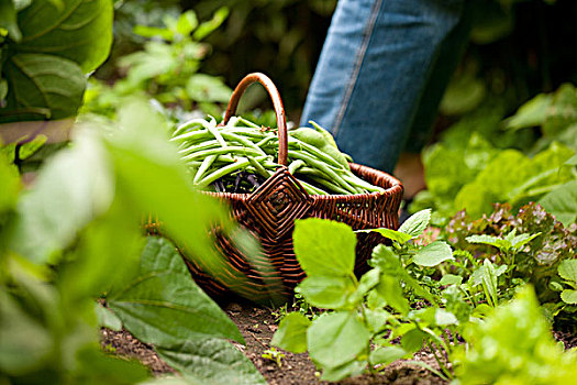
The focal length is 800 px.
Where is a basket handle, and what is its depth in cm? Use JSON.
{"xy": [275, 103], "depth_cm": 119.5}
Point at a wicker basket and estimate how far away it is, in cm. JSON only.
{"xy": [288, 208], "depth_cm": 116.1}
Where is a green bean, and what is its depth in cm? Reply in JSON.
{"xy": [221, 152], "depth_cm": 121.9}
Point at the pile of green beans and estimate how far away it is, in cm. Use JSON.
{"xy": [262, 156], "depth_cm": 121.7}
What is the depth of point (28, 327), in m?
0.752
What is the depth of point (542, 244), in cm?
129.8
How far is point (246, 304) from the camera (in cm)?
125.4
